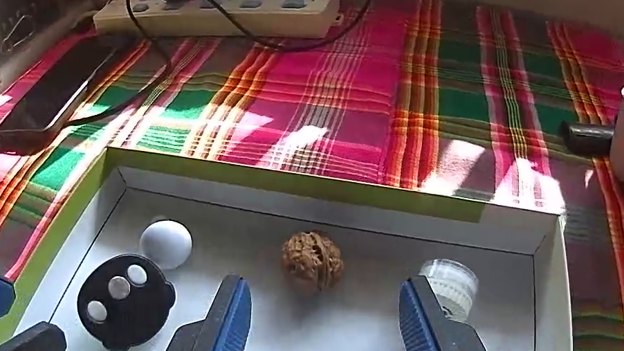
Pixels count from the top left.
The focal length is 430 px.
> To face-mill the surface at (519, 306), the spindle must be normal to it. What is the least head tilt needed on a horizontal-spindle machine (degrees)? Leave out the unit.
88
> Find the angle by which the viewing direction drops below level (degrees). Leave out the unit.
47
